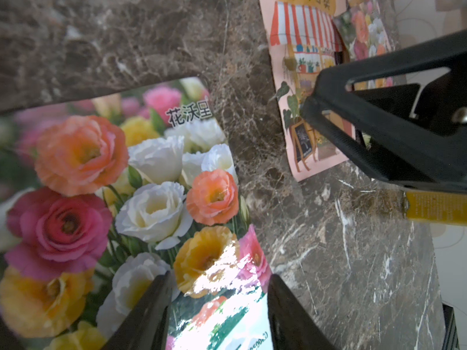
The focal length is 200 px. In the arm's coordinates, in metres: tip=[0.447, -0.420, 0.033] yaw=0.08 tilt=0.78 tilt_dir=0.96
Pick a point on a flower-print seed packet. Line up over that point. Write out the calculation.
Flower-print seed packet: at (120, 197)
Spot straight below the gripper: (202, 275)
Offset right in the image ≈ -0.043 m
Offset up in the image ≈ 0.040 m
Image right, in the arm's axes = (cos(yaw), sin(yaw)) = (cos(0.08), sin(0.08)) = (0.997, 0.080)
Image up, in the arm's axes = (-sin(yaw), cos(yaw)) = (-0.080, 0.997)
Move = offset right · image right + offset up · image up = -0.043 · (0.997, 0.080) + 0.040 · (-0.080, 0.997) = (-0.046, 0.036) m
New position = tip + move = (0.447, -0.420) + (-0.046, 0.036) = (0.401, -0.384) m
Distance to move = √((-0.046)² + 0.036²) = 0.058 m
Lined up before the move (within 0.02 m)? 0.058 ≥ 0.02, so no
